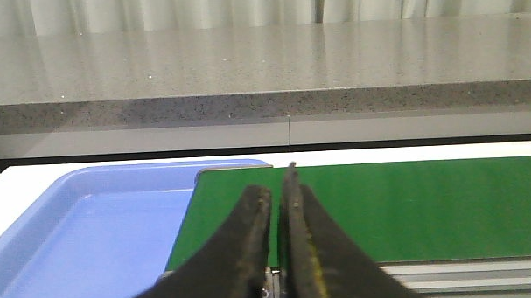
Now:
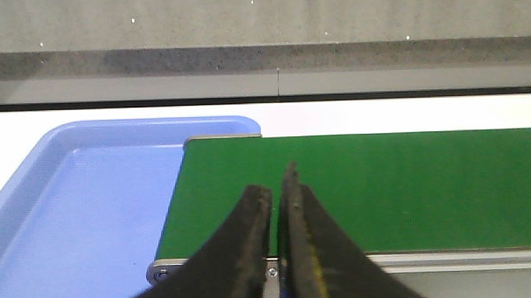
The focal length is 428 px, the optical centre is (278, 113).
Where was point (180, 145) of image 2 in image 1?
[191, 186]
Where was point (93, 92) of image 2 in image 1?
[107, 143]
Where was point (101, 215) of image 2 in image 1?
[109, 253]
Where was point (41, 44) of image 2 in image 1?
[62, 96]
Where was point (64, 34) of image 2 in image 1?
[84, 89]
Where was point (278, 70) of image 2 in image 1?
[289, 117]
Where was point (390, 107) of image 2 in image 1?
[402, 153]
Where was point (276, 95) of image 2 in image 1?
[287, 145]
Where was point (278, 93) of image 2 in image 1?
[289, 142]
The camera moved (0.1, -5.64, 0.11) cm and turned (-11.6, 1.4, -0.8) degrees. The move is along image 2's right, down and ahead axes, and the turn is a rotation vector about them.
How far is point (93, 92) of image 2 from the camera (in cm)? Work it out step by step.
Same point in image 1: (107, 143)
Lens distortion: small
Without the rotation = (107, 143) rotated by (11.6, -1.4, 0.8) degrees = (94, 53)
Parallax in y = 53 − 92 = -39 px
Pixels from centre = 53 − 113 = -60 px
Depth = (focal length × move down − pixels from centre × move ahead) ÷ parallax = (428 × (-5.64) − (-60) × 0.11) ÷ (-39) = (-2413.92 − (-6.6)) ÷ (-39) = -2407.32 ÷ (-39) = 61.7 cm
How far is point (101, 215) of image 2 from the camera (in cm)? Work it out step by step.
Same point in image 1: (109, 253)
Lens distortion: small
Without the rotation = (109, 253) rotated by (11.6, -1.4, 0.8) degrees = (103, 160)
Parallax in y = 160 − 215 = -55 px
Pixels from centre = 160 − 113 = 47 px
Depth = (focal length × move down − pixels from centre × move ahead) ÷ parallax = (428 × (-5.64) − 47 × 0.11) ÷ (-55) = (-2413.92 − 5.17) ÷ (-55) = -2419.09 ÷ (-55) = 44.0 cm
